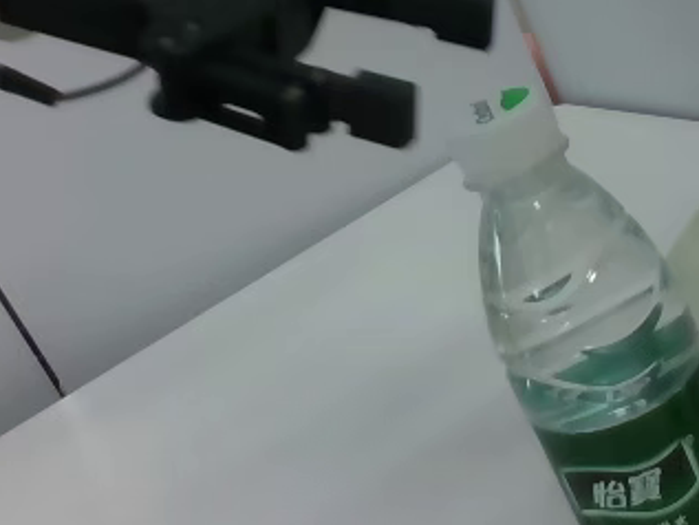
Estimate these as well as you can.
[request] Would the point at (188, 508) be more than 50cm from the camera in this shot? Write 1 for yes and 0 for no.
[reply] 1
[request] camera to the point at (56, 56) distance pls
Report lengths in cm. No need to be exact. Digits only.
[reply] 86
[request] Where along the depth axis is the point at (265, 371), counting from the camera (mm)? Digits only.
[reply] 767
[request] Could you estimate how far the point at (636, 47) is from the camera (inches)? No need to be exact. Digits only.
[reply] 33
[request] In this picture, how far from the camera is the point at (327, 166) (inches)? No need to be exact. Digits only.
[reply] 37
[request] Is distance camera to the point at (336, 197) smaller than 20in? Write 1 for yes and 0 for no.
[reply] 0
